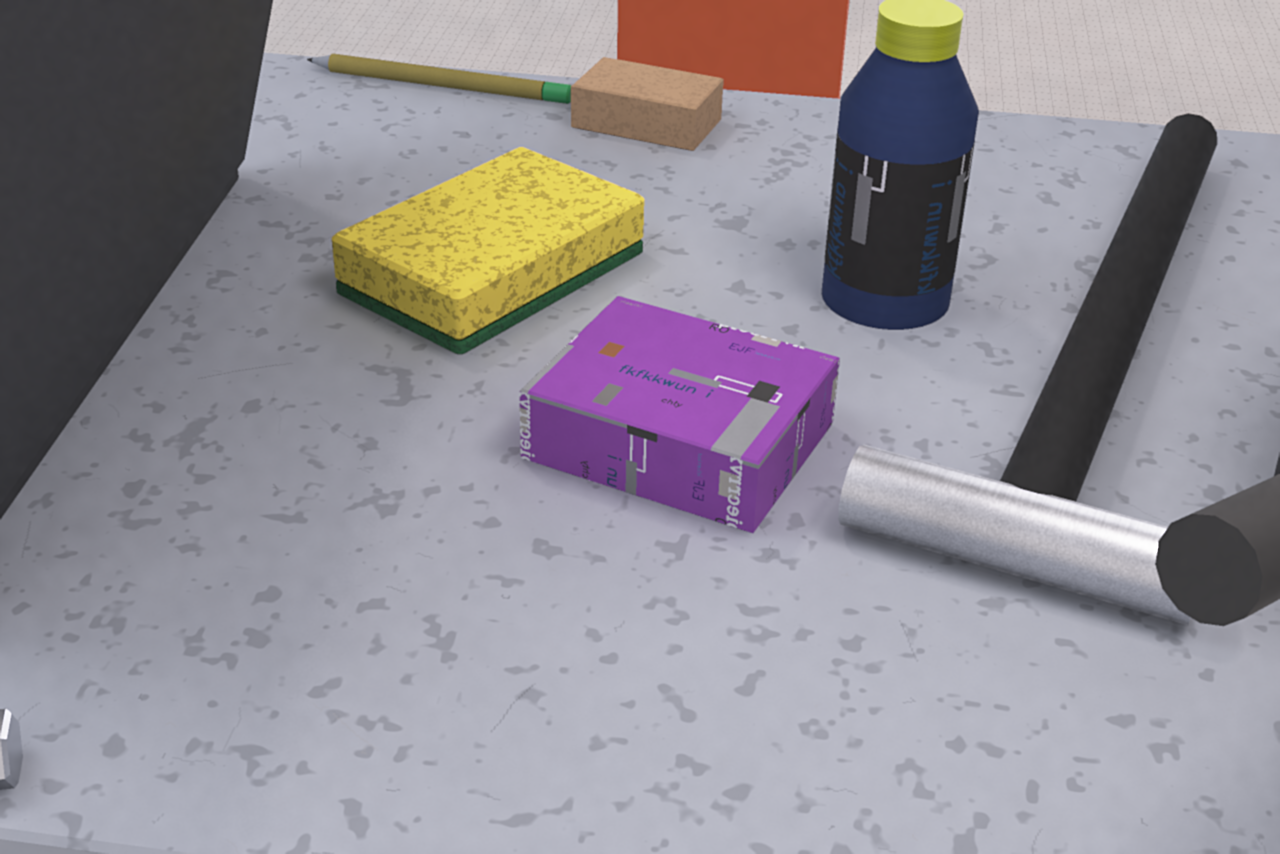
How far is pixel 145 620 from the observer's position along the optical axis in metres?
0.492

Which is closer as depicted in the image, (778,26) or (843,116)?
(843,116)

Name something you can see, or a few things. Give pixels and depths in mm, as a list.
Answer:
- box [680,411]: 537 mm
- bottle [901,172]: 598 mm

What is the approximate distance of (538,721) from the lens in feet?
1.513

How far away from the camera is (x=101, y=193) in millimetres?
524

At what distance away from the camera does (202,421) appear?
1.890ft

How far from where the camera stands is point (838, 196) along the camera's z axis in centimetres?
62.2

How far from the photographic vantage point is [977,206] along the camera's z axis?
72.2 centimetres

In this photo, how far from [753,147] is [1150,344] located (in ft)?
0.718

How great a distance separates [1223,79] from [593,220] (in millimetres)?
2360

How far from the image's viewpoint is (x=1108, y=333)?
58.9 centimetres

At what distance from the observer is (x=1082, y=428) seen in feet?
1.783

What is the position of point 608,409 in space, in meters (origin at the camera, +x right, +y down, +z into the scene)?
(-0.010, -0.006, 0.537)

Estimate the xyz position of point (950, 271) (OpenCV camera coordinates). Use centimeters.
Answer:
(11.9, -6.0, 63.4)

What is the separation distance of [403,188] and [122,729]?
13.01 inches

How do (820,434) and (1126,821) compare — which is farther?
(820,434)

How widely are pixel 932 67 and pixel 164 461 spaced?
0.300m

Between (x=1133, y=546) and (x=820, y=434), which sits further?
(x=820, y=434)
